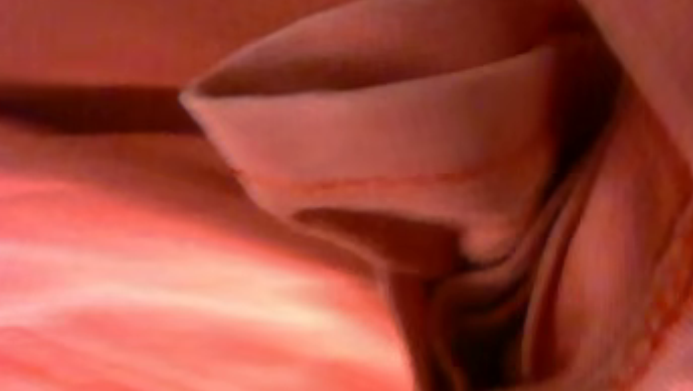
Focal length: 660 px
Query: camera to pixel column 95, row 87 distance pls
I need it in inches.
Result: 6.0 inches
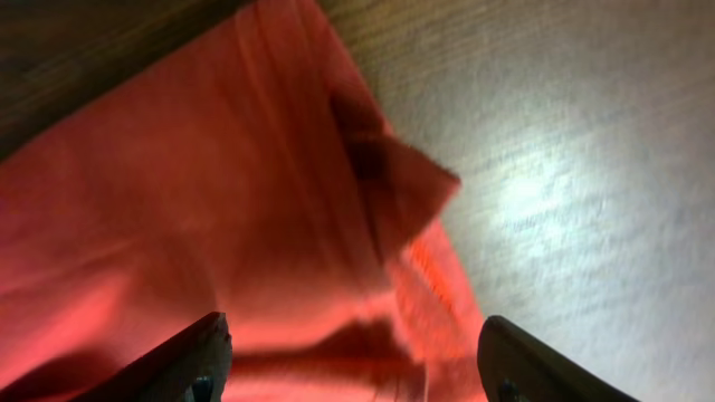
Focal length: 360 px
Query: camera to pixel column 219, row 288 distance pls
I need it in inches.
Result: 4.4 inches
